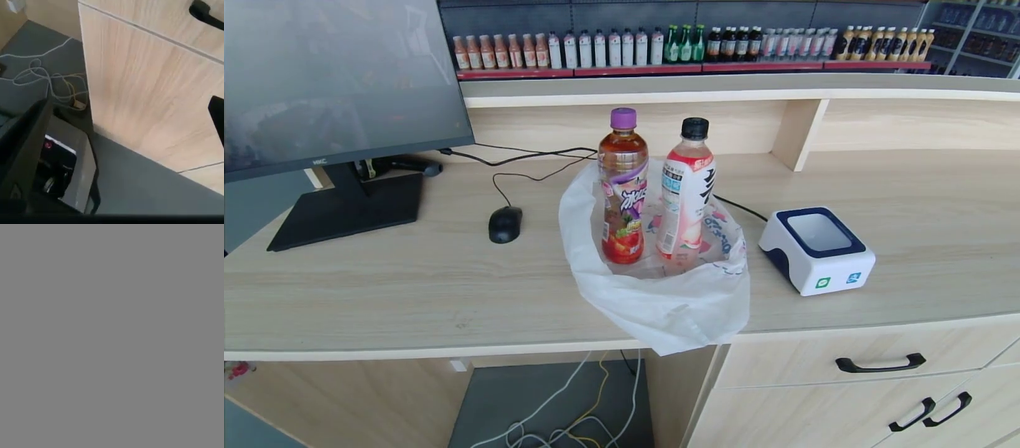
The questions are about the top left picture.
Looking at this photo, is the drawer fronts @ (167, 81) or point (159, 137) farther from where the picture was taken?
Point (159, 137), I'd say.
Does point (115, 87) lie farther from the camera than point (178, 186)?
no
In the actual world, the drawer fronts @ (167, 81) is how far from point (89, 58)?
It's about 178 mm.
